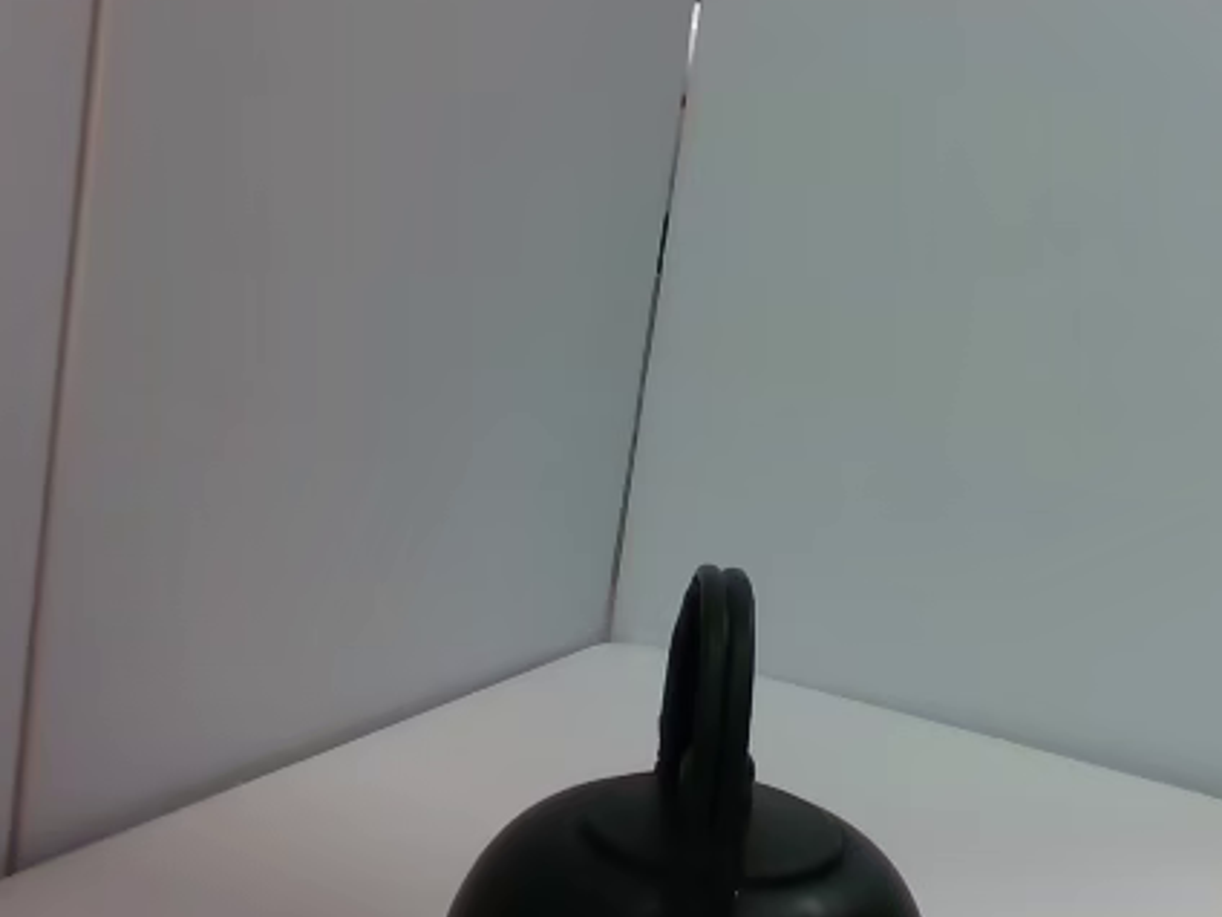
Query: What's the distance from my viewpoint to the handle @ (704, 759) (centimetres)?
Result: 45.1
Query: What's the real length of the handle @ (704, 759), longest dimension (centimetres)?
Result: 8.3
